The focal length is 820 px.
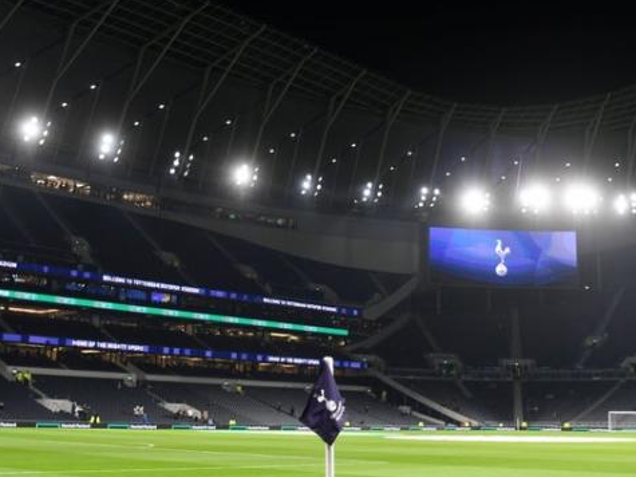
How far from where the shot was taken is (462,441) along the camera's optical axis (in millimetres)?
42893

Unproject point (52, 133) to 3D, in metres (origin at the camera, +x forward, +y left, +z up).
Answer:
(76.85, 24.38, 9.73)

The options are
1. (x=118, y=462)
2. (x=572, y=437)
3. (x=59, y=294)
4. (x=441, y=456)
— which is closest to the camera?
(x=118, y=462)

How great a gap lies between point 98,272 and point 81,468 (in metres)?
53.4

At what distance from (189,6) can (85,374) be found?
31379 millimetres

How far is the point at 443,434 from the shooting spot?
185 ft

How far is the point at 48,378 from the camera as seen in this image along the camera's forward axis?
66047 mm

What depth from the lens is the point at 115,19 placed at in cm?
7100

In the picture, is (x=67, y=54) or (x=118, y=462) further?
(x=67, y=54)

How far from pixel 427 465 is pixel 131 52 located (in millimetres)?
61254

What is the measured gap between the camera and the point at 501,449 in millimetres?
33515

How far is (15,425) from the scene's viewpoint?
57301 mm

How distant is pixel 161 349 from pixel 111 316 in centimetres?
623

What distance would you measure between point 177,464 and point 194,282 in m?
57.3

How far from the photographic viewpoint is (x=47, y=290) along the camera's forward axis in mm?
69813

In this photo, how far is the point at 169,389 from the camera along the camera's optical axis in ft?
236

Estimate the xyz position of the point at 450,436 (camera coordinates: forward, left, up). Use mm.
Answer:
(53293, -8616, -12781)

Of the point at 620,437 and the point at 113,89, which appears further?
the point at 113,89

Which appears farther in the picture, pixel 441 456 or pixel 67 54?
pixel 67 54

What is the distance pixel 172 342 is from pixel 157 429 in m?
20.3

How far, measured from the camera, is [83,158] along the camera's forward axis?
7943 cm

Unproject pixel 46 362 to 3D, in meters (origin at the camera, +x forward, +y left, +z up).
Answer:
(68.77, 22.18, -10.10)

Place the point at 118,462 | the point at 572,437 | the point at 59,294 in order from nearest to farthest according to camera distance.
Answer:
the point at 118,462 < the point at 572,437 < the point at 59,294
